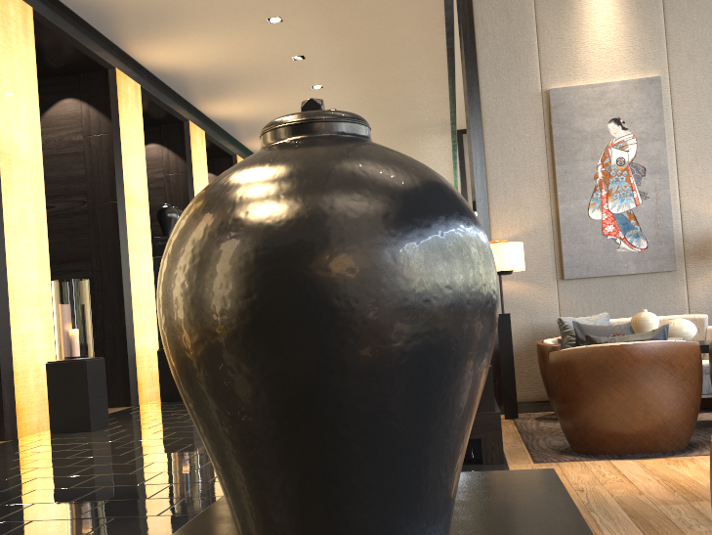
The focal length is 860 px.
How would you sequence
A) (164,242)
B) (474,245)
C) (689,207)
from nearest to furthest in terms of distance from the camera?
(474,245)
(689,207)
(164,242)

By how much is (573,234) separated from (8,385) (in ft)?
16.4

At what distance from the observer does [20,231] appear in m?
7.92

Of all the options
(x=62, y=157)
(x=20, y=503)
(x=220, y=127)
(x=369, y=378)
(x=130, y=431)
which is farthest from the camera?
(x=220, y=127)

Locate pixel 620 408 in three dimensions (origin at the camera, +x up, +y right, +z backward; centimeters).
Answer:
(-73, 137, -452)

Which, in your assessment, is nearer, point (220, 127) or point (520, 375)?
point (520, 375)

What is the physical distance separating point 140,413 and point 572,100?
547cm

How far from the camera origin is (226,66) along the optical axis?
11.8 meters

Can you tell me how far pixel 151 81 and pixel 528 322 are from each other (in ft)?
23.8

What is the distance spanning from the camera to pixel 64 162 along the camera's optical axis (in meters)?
10.6

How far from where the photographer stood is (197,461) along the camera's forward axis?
5409mm

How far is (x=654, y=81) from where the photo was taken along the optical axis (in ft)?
22.5

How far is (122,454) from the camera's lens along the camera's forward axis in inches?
235

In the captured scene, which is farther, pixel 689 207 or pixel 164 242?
pixel 164 242

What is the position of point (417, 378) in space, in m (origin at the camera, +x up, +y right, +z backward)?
(-0.09, 0.05, -0.67)

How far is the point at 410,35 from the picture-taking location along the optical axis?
11171 millimetres

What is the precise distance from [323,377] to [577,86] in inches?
263

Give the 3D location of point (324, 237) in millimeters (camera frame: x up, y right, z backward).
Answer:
(23, -24, -655)

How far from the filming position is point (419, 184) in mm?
711

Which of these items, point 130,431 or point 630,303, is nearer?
point 630,303

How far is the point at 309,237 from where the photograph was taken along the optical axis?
0.66 meters

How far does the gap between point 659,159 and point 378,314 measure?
664 cm

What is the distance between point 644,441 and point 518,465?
671 mm
